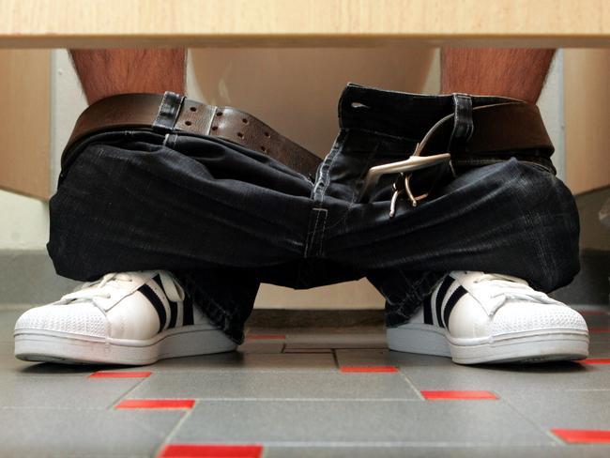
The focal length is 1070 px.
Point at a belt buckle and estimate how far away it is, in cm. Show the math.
Pixel: (403, 175)
Opposite edges: (358, 198), (449, 153)
Size in pixels = √((449 − 358)² + (198 − 153)²) = 102 px
Physical size ≈ 10.0 cm
Distance = focal length × physical size / size in pixels = 1070 × 10.0 / 102 = 104.9 cm
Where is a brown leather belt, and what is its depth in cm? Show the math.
Pixel: (261, 137)
Opposite edges: (77, 122), (550, 141)
Size in pixels = √((550 − 77)² + (141 − 122)²) = 473 px
Physical size ≈ 51.7 cm
Distance = focal length × physical size / size in pixels = 1070 × 51.7 / 473 = 117.0 cm
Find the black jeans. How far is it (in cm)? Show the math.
Pixel: (303, 214)
Opposite edges: (52, 210), (577, 218)
Size in pixels = √((577 − 52)² + (218 − 210)²) = 525 px
Physical size ≈ 56.4 cm
Distance = focal length × physical size / size in pixels = 1070 × 56.4 / 525 = 114.9 cm
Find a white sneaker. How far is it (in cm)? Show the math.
Pixel: (119, 323)
Opposite edges: (16, 330), (222, 332)
Size in pixels = √((222 − 16)² + (332 − 330)²) = 206 px
Physical size ≈ 21.2 cm
Distance = focal length × physical size / size in pixels = 1070 × 21.2 / 206 = 110.1 cm
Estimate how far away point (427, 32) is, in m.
0.753
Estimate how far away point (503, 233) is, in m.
1.144
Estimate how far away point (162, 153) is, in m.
1.126
